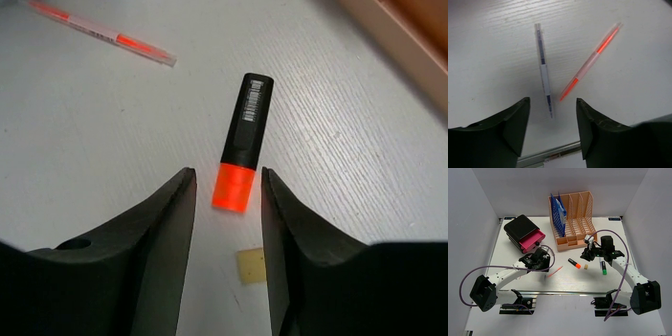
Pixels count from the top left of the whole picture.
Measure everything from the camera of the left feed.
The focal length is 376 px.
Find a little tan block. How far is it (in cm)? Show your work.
Location: (251, 265)
Endpoints: (249, 249), (253, 283)
Apparent size = √((253 − 249)² + (283 − 249)²) = 34 px
Physical size ≈ 2.4 cm
Depth = focal length × physical size / apparent size = 376 × 2.4 / 34 = 26.5 cm
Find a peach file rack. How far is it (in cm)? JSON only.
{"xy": [435, 6], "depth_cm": 25.6}
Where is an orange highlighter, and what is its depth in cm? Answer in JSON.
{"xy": [243, 140], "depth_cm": 27.8}
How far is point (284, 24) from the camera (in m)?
0.306
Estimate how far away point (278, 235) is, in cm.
8.7
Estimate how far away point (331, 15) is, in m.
0.304
